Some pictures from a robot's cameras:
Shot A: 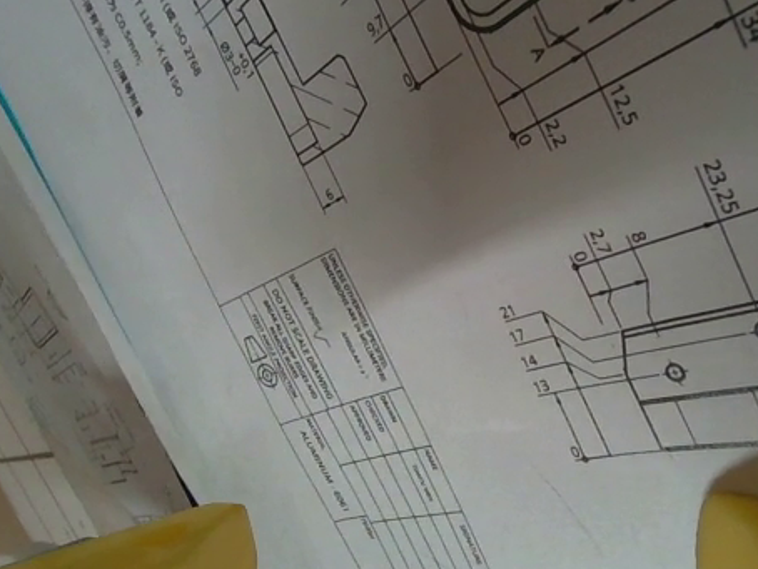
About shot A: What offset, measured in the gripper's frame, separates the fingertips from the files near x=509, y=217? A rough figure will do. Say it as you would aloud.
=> five millimetres to the right, thirty-nine millimetres up, twenty-two millimetres forward
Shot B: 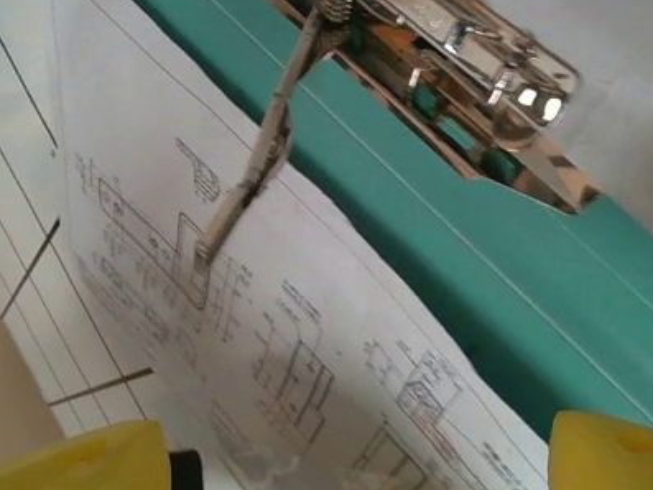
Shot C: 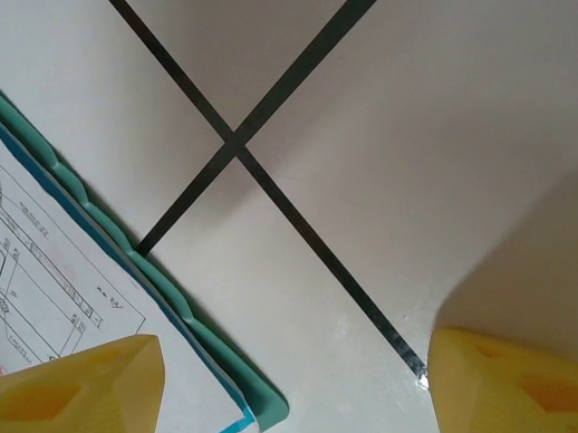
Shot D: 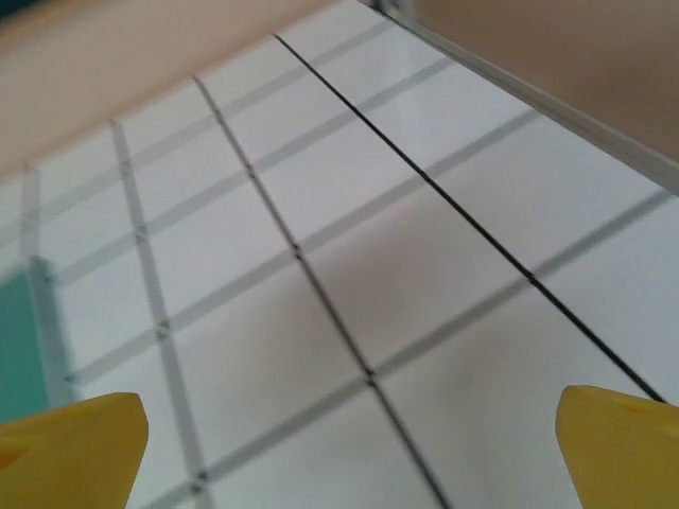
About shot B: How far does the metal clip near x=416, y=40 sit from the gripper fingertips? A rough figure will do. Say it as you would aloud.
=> eighty-three millimetres
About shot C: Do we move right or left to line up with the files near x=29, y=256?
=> left
